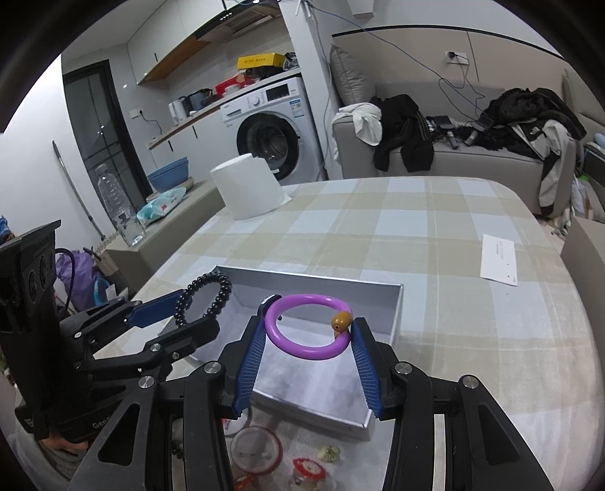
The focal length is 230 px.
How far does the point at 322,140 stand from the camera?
4.098 ft

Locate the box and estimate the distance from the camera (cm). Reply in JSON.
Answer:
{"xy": [321, 283], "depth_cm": 18.0}

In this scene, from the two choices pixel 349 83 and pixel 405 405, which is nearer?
pixel 405 405

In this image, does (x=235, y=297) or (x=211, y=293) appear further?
(x=235, y=297)

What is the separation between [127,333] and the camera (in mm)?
271

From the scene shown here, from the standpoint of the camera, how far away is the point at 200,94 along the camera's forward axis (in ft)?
4.487

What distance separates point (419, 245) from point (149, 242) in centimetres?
52.5

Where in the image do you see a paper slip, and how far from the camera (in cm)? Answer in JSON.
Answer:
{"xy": [499, 260], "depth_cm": 21.0}

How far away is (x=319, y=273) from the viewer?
0.279 m

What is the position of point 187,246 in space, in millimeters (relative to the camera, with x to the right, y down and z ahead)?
(-258, -33, 445)

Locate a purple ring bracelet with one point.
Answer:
[307,332]

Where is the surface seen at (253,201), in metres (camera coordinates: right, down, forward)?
(-0.113, -0.122, 0.450)

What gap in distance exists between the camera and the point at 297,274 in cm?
18.6

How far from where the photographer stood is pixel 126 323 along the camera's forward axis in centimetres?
14.0

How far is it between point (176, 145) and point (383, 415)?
2.276 m

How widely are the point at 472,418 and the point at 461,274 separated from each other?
0.692 feet

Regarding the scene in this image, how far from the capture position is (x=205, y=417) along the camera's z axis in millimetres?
51

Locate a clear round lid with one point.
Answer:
[257,446]

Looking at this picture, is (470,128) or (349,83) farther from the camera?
(349,83)

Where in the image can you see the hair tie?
(204, 298)

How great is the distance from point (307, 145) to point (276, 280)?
4.230 feet

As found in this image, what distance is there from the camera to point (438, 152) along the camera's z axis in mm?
850
